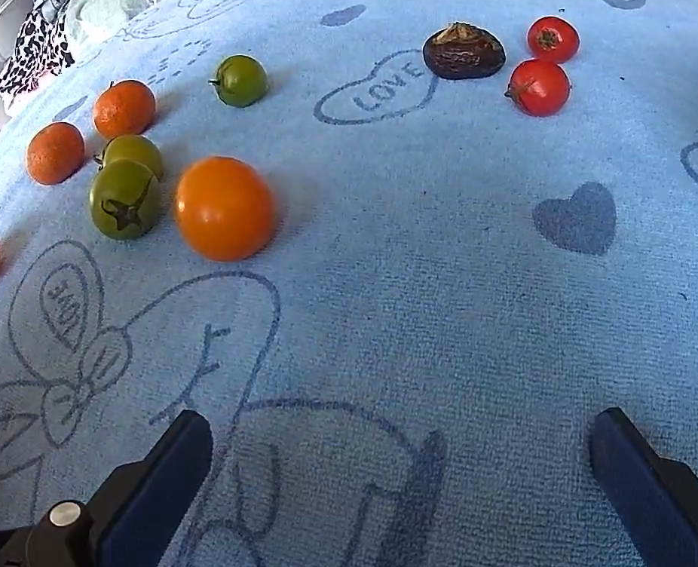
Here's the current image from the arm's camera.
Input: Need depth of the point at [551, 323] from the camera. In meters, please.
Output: 0.126 m
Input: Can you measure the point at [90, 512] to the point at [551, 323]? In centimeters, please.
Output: 12.6 cm
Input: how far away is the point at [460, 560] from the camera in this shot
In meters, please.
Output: 0.094 m
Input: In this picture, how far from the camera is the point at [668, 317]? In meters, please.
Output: 0.116 m
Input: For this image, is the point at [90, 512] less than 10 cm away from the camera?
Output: Yes
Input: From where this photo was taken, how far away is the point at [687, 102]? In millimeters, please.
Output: 174 mm
